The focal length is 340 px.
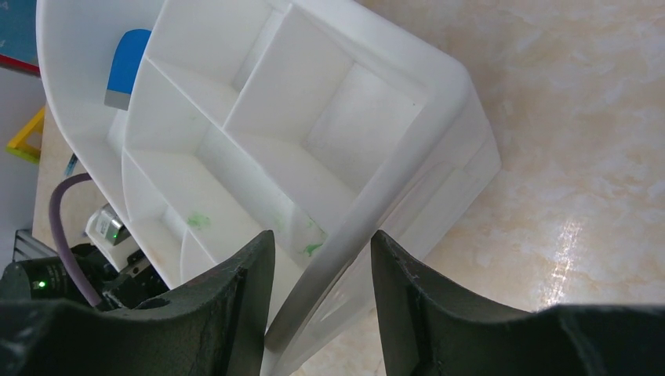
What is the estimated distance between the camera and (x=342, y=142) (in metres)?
0.23

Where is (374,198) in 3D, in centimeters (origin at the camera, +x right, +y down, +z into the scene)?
(1.5, 0.3, 12.2)

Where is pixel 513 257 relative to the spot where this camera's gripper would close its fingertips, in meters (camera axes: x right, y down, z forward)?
(0.170, 0.041, 0.161)

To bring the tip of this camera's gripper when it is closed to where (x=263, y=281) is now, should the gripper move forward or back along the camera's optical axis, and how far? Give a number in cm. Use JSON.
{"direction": "back", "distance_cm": 3.5}

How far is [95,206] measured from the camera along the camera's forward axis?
0.63m

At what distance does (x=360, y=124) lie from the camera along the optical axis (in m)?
0.23

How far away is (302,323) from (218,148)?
18.7 cm

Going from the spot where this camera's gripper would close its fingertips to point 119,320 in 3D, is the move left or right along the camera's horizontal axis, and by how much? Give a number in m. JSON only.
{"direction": "left", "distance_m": 0.022}

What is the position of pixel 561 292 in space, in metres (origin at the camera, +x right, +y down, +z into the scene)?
(0.199, 0.089, 0.292)

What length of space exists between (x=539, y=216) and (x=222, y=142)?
28.3cm

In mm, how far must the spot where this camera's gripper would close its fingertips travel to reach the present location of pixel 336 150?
98

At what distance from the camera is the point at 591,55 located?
0.930 ft

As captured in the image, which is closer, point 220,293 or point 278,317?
point 220,293

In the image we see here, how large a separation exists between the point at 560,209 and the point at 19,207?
3.400 ft

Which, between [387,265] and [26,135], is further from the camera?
[26,135]

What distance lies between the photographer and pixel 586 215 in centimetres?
28.5

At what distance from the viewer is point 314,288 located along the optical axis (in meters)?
0.13

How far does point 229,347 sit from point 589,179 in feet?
1.05

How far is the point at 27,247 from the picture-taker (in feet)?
2.47

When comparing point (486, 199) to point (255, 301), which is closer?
point (255, 301)

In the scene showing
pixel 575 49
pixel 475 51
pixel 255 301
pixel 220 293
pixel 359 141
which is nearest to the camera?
pixel 220 293

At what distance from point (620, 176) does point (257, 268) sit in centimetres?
31.1

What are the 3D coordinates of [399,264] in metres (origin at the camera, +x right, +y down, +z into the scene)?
(0.020, 0.022, 0.101)

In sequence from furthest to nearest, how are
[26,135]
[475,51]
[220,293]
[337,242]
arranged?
1. [26,135]
2. [475,51]
3. [337,242]
4. [220,293]

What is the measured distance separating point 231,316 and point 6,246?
3.305 feet

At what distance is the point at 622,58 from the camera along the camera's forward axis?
0.27m

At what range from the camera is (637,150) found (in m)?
0.27
